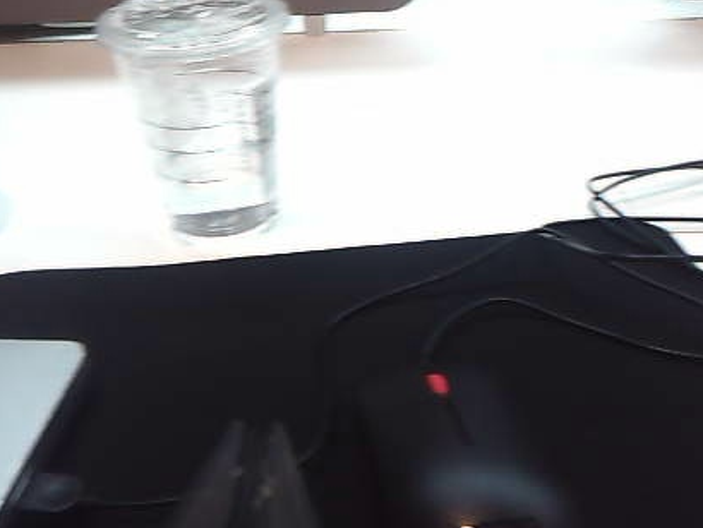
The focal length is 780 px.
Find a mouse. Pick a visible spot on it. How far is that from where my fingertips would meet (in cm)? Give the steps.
Where the fingertips would meet: at (261, 458), depth ≈ 9.6 cm
Mouse: at (470, 496), depth ≈ 24.1 cm
Ahead = object depth - fingertip depth = 24.1 - 9.6 = 14.5 cm
Right of the fingertips ≈ 5.1 cm
Down from the fingertips ≈ 6.8 cm
Total distance = √(ahead² + right² + down²) = √(14.5² + 5.1² + 6.8²) = 16.8 cm
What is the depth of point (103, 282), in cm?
39.0
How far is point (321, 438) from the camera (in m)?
0.294
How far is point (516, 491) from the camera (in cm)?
24.3
